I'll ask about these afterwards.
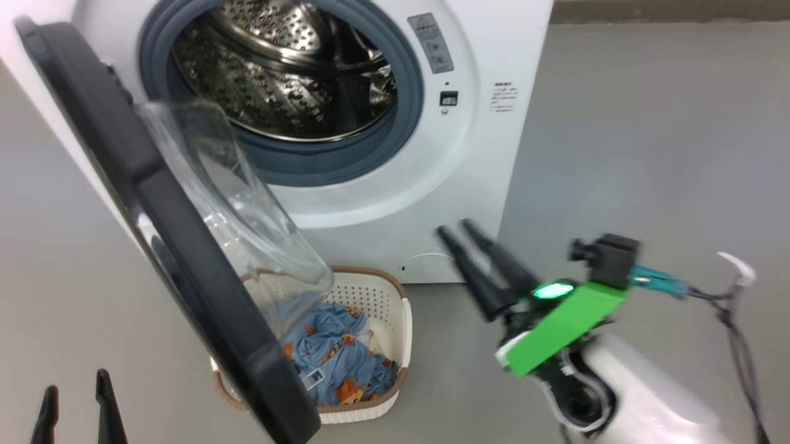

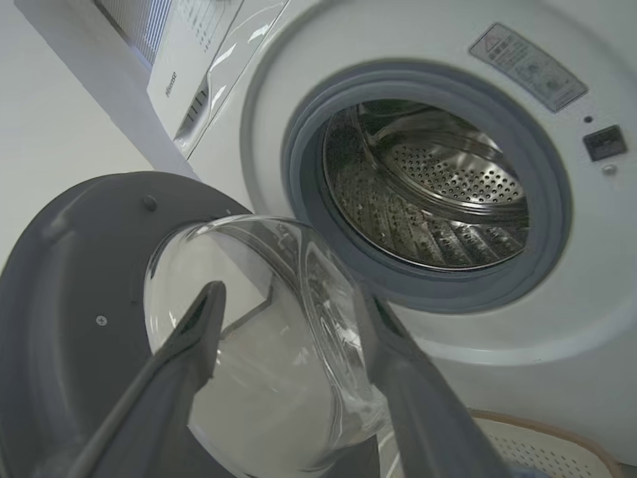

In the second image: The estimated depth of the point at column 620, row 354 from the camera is 13.1 in.
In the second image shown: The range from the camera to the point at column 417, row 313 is 19.1 in.
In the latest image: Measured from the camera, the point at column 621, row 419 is 15.2 in away.
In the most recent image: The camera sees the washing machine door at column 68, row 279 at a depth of 8.0 in.
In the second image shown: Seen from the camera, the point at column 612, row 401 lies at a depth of 14.8 in.
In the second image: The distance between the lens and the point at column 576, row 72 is 8.6 in.
